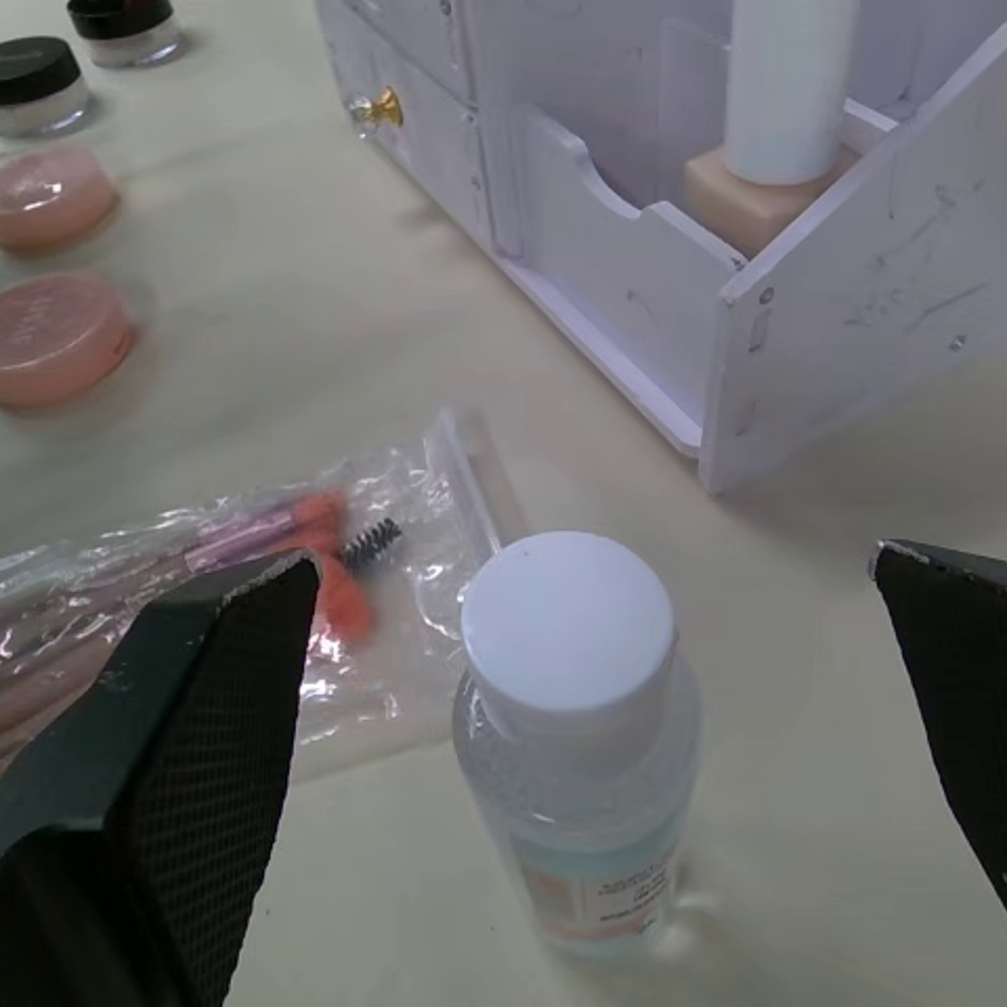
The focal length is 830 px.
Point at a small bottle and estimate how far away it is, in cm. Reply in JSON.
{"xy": [577, 703], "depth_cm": 8.2}
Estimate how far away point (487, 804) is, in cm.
10.6
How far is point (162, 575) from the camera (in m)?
0.218
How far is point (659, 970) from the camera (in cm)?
14.9
